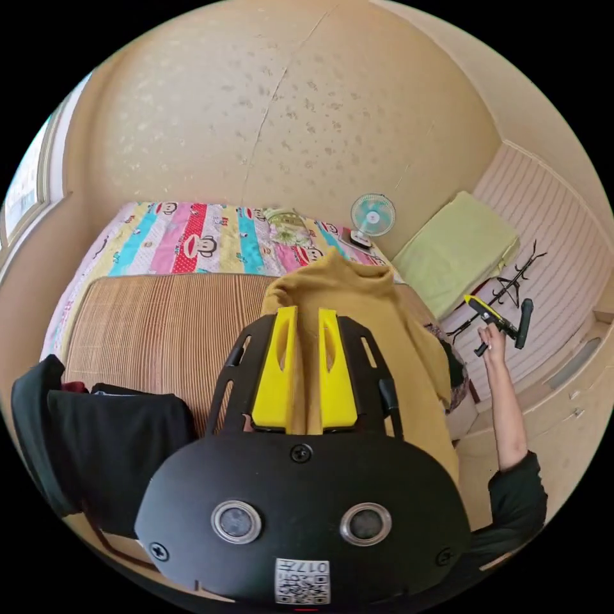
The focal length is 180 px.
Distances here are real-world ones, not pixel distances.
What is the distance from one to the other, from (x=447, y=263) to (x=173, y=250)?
249.0cm

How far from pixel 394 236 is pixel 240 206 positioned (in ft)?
5.628

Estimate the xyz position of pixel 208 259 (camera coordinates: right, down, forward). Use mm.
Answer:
(-460, -248, 729)

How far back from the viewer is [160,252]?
25.07 inches

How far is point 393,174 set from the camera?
4.136 feet

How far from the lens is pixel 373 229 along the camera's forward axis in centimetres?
136.3

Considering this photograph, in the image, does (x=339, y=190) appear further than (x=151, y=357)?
Yes

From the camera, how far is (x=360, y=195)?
1387mm

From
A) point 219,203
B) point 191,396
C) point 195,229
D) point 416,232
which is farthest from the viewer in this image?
point 416,232

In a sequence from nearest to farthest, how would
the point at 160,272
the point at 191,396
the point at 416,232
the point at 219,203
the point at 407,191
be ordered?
the point at 191,396 < the point at 160,272 < the point at 219,203 < the point at 407,191 < the point at 416,232

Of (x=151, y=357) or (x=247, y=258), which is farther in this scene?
(x=247, y=258)

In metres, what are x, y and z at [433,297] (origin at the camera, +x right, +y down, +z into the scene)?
(1.492, -0.199, 1.866)

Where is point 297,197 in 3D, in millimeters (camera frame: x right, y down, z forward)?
(-99, -925, 1272)

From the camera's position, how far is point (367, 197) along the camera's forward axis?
1.204 metres

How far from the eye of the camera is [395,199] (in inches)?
58.60

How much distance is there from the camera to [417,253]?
1979 mm

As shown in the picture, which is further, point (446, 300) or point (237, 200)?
point (446, 300)

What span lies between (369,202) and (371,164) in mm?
384

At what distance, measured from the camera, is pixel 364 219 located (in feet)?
4.390

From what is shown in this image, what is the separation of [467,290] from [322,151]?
79.26 inches

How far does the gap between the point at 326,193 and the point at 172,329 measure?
145.7 cm

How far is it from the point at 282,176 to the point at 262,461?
1501 millimetres

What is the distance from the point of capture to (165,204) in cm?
87.4
